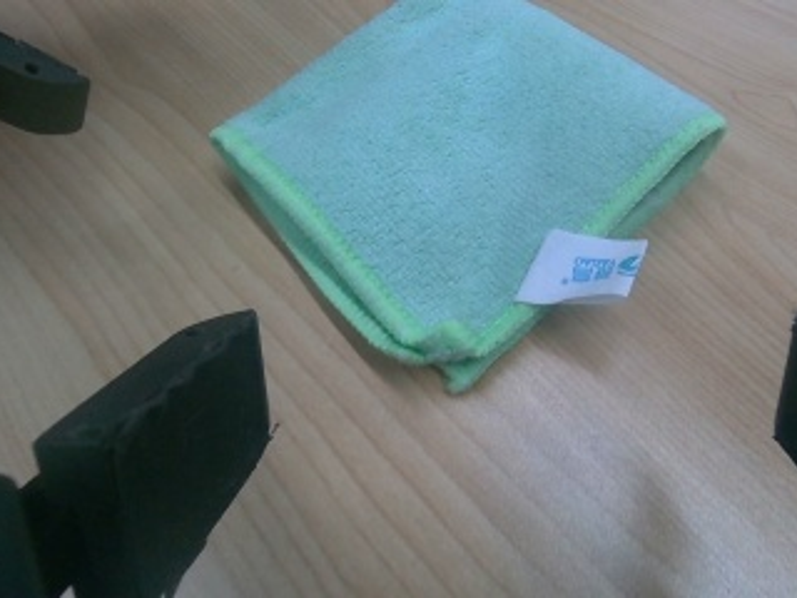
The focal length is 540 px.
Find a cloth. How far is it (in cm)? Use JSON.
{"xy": [457, 160], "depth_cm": 16.5}
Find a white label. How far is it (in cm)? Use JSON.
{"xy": [584, 267], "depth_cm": 14.2}
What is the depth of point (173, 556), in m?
0.07
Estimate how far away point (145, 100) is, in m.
0.22
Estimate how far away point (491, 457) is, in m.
0.14
